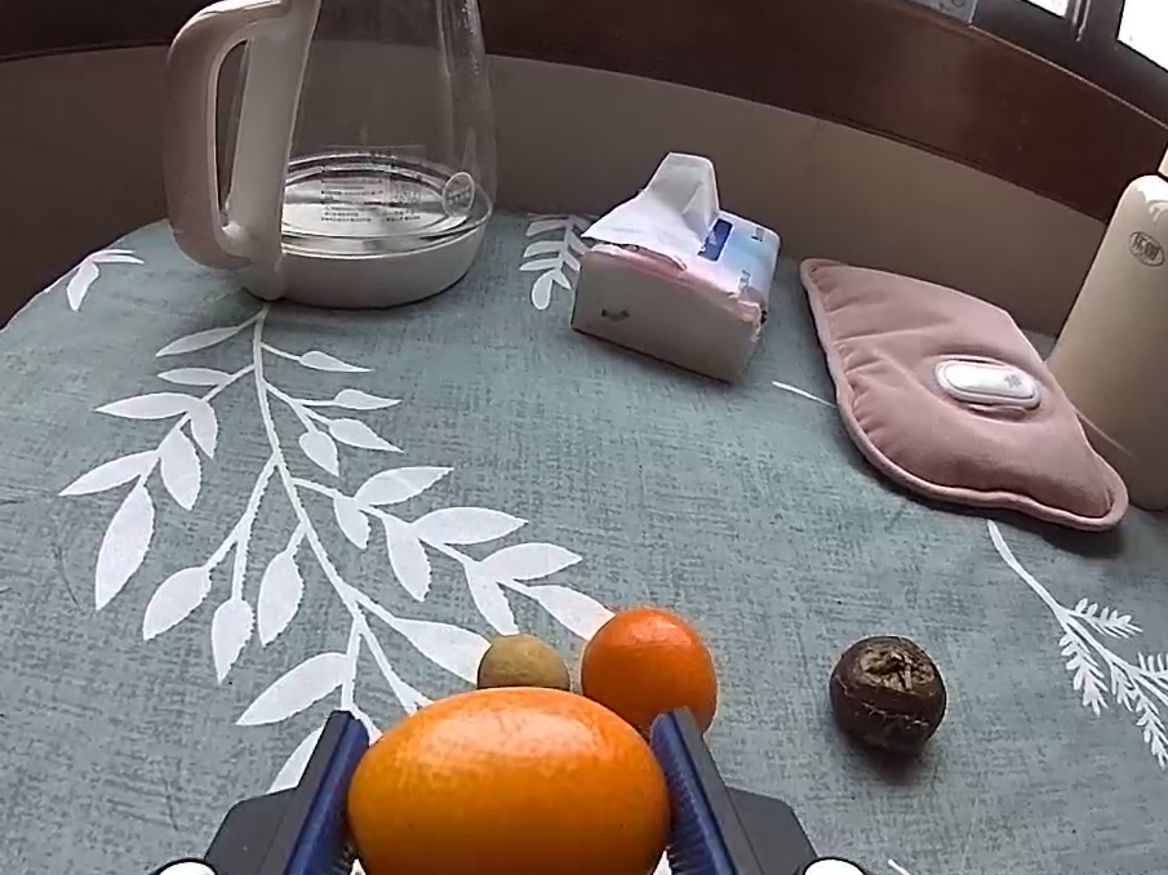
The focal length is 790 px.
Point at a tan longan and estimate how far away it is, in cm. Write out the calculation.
Position in the image: (522, 666)
Opposite edges: (479, 661), (564, 662)
Apparent size = √((564 − 479)² + (662 − 661)²) = 85 px
Actual size ≈ 2.3 cm
Distance = focal length × actual size ÷ apparent size = 790 × 2.3 ÷ 85 = 21.4 cm
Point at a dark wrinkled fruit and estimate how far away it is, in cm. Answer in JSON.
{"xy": [886, 692], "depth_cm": 21.8}
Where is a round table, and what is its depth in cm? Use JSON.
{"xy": [27, 657], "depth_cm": 20.2}
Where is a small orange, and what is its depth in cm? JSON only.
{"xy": [647, 670], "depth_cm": 20.5}
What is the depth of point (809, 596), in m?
0.273
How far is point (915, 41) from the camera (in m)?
0.453
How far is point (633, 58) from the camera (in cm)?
48.9
